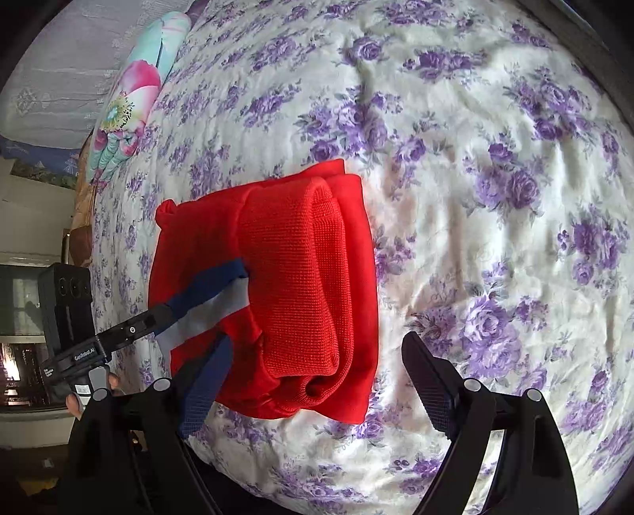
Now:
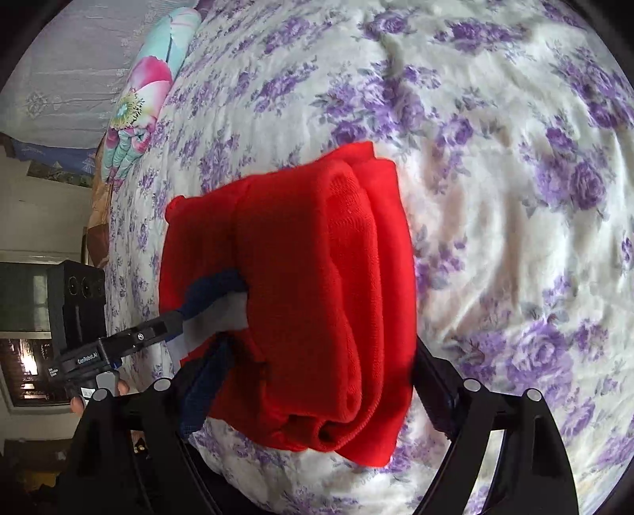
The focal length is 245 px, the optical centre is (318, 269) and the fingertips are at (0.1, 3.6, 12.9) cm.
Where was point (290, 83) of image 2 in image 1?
[276, 103]
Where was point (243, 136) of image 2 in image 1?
[234, 148]
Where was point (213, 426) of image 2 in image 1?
[208, 414]
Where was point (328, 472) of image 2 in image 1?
[311, 440]
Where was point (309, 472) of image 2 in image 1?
[295, 443]
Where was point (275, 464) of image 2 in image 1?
[263, 440]
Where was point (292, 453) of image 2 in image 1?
[280, 422]
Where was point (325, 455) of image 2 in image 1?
[308, 422]
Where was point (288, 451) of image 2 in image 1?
[276, 421]
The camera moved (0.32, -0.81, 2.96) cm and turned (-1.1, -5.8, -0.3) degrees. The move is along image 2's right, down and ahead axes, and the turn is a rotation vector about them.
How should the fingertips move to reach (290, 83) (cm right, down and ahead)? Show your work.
Same point in image 1: (276, 103)
Lens distortion: too large to triangulate
Depth by eye ≈ 14.4 cm
Right of the camera ≈ -2.1 cm
Down from the camera ≈ -14.0 cm
Offset = (right, down, depth) - fingertips = (-2.1, -14.0, 14.4) - (0.1, 3.6, 12.9) = (-2.2, -17.6, 1.5) cm
Would the fingertips close on that exact spot? no
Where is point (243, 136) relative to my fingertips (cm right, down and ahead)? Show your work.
Same point in image 1: (234, 148)
Lens distortion: too large to triangulate
Depth by eye ≈ 17.1 cm
Right of the camera ≈ -6.1 cm
Down from the camera ≈ -10.8 cm
Offset = (right, down, depth) - fingertips = (-6.1, -10.8, 17.1) - (0.1, 3.6, 12.9) = (-6.2, -14.4, 4.2) cm
Would the fingertips close on that exact spot? no
